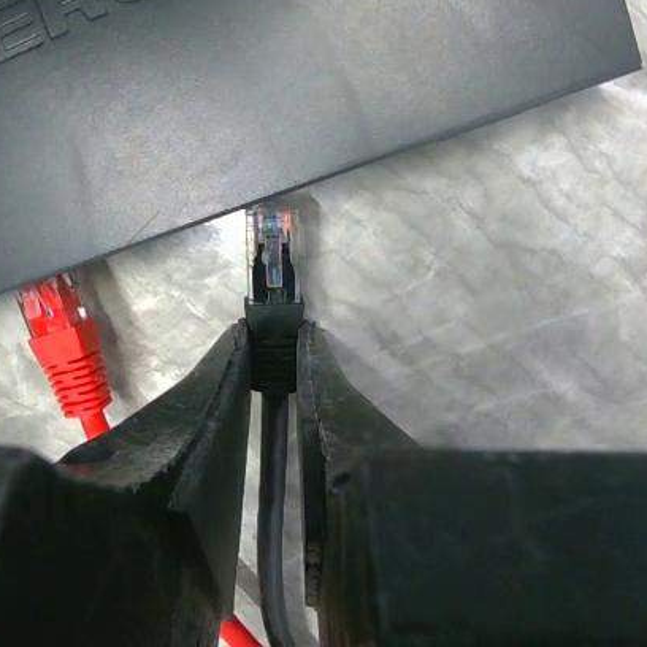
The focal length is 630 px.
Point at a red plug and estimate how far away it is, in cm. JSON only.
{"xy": [64, 333], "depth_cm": 14.8}
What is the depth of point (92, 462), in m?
0.07
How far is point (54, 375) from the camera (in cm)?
15.1
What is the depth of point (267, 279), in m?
0.14
